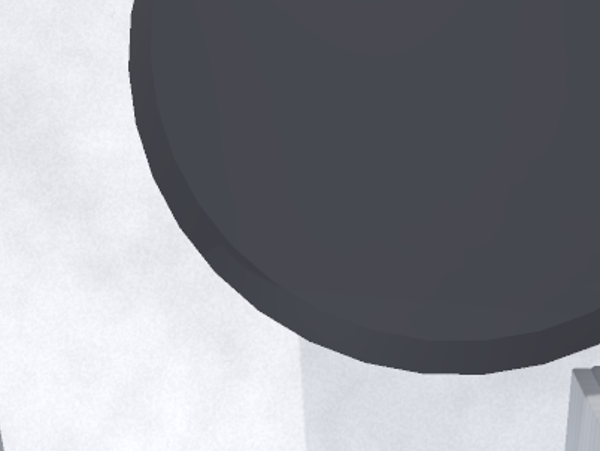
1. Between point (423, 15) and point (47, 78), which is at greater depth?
point (47, 78)
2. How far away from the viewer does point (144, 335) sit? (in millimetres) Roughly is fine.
193 millimetres
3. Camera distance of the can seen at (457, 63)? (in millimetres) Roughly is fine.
75 millimetres
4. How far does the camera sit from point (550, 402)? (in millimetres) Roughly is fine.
177 millimetres
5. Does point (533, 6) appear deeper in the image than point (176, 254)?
no
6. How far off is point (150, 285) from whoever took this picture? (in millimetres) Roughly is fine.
194 millimetres
